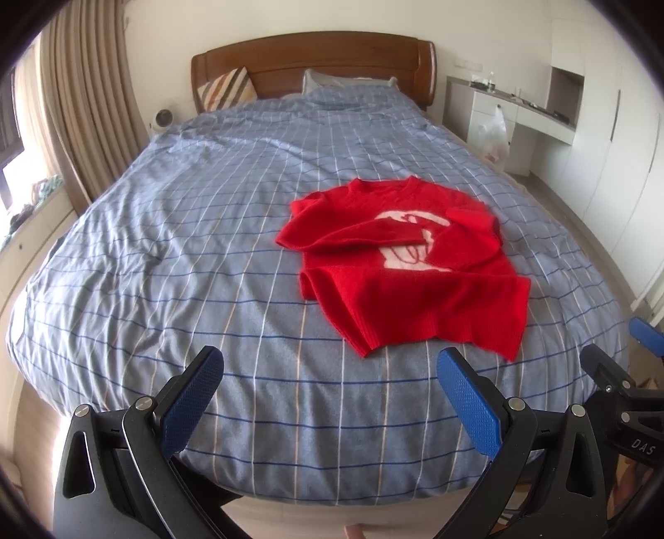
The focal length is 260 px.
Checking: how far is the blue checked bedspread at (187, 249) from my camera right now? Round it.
about 42 cm

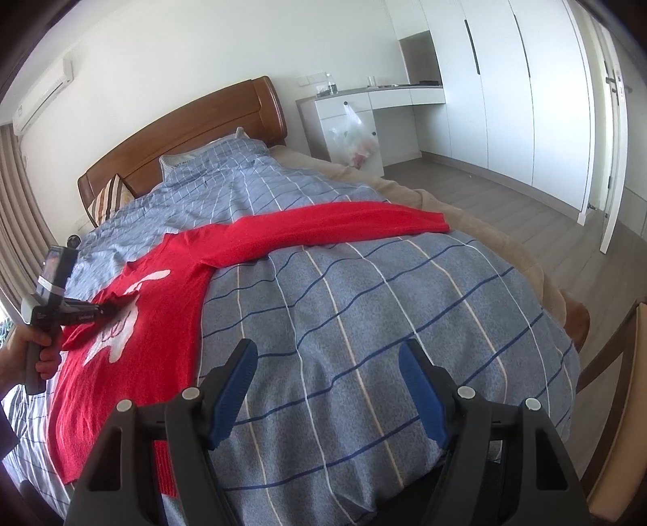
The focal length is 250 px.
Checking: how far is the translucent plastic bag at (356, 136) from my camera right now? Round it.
about 152 cm

